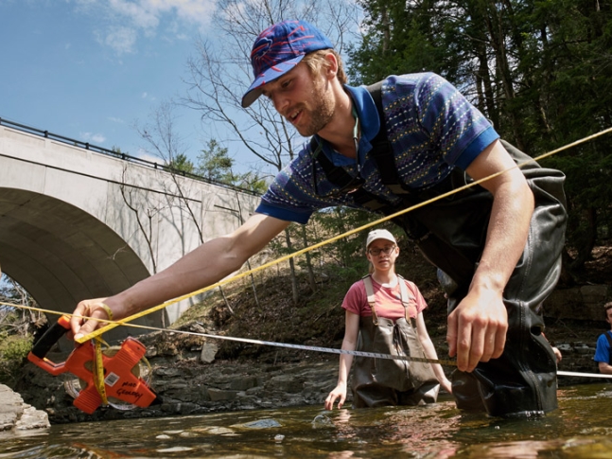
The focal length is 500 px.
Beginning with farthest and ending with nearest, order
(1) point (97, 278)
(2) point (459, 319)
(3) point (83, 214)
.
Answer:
(1) point (97, 278), (3) point (83, 214), (2) point (459, 319)

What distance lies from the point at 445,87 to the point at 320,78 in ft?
1.91

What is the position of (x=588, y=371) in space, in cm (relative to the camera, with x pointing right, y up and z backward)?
(533, -267, -930)

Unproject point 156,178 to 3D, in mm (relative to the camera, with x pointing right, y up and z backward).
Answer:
(-6327, 2167, -21582)

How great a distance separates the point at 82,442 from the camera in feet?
8.07

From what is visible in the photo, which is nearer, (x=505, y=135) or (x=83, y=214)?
(x=505, y=135)

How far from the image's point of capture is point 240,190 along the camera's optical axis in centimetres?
2555

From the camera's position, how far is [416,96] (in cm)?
226

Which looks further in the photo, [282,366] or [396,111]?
[282,366]

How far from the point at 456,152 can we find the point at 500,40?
13853 millimetres

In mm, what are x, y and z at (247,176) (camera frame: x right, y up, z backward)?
(-2665, 2419, -23086)

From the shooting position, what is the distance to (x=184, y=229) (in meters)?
22.7

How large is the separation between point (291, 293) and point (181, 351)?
5.08 metres

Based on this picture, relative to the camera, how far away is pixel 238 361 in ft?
54.2

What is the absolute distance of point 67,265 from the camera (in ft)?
68.8

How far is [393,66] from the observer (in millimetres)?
14214

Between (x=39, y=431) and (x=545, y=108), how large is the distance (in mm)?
14001

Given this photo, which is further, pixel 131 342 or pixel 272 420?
pixel 272 420

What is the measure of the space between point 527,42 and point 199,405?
1291 centimetres

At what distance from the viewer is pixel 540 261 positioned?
208 cm

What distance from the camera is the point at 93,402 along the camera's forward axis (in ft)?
8.46

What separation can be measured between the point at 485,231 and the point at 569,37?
12153 millimetres

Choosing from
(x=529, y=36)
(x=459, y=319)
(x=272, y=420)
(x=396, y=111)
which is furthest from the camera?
(x=529, y=36)
